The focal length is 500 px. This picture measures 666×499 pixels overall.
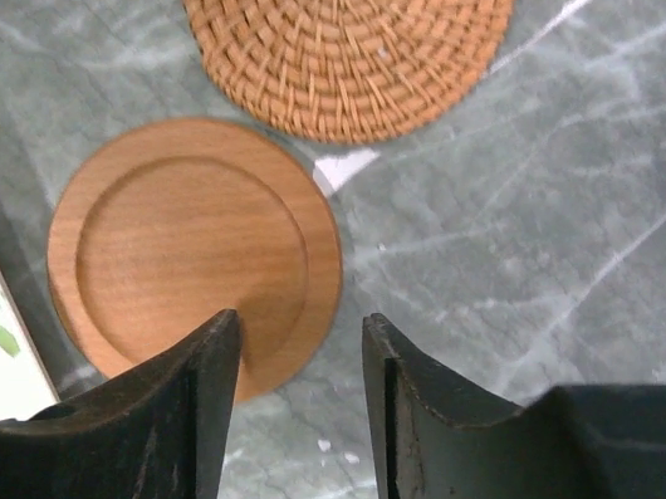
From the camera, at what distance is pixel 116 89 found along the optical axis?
0.146m

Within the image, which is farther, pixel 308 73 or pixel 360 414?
pixel 360 414

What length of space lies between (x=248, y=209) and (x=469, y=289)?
75mm

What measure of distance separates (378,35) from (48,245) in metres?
0.116

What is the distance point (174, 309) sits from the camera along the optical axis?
15.1cm

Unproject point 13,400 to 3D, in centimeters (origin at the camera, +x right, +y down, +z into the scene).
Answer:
(-10.2, 4.8, 15.3)

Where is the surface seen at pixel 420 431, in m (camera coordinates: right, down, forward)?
(0.013, 0.027, 0.072)

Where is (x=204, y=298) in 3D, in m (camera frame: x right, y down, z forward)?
(-0.040, 0.015, 0.152)

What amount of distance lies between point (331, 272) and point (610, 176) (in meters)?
0.094

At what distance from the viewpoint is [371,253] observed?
0.158m

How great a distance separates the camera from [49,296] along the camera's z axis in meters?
0.154

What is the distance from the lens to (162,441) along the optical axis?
0.080 meters

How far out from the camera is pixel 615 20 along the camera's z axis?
15.2cm

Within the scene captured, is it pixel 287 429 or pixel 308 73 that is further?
pixel 287 429

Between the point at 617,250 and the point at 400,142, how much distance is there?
8.0 centimetres

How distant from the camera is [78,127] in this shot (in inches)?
5.79

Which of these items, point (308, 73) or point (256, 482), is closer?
point (308, 73)

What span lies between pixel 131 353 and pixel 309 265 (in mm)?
63

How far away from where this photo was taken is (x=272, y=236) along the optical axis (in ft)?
0.492

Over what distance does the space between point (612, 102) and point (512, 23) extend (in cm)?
4.0

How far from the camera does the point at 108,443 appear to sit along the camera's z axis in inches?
2.38
